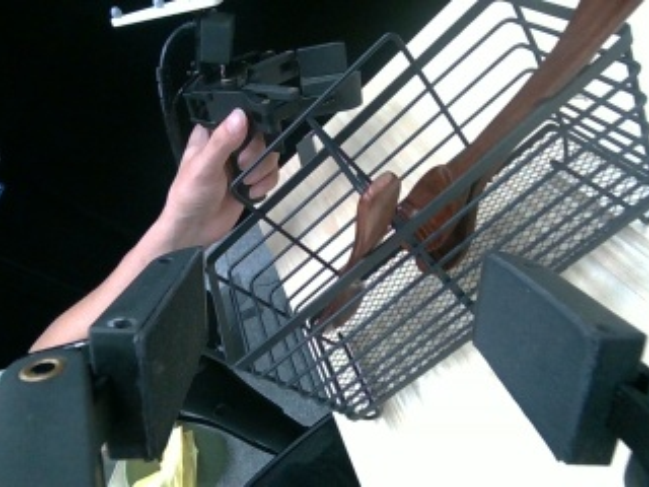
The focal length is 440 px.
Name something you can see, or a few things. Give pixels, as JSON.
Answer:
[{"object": "utensil heads", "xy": [374, 216]}, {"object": "basket", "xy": [467, 203]}]

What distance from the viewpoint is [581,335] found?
0.225 feet

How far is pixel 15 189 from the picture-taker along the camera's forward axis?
1.014 meters

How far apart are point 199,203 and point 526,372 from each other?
0.964 ft

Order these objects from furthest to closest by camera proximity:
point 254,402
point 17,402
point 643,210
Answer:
point 254,402
point 643,210
point 17,402

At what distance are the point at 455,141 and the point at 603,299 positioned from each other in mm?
166

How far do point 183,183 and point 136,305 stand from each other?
0.902 ft

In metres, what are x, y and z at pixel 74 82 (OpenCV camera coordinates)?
(-0.524, -0.338, 0.886)

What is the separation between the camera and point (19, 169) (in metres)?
0.984

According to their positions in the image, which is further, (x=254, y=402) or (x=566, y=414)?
(x=254, y=402)

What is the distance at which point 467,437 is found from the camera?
0.248 metres

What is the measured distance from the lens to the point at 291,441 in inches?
22.94

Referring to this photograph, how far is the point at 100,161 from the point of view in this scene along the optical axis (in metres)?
1.033

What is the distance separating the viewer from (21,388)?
0.057 meters

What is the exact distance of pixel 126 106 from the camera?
0.959 m

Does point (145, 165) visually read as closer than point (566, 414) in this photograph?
No

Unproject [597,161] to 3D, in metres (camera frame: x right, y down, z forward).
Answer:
(0.163, -0.049, 0.273)

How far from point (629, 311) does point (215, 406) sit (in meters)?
0.422
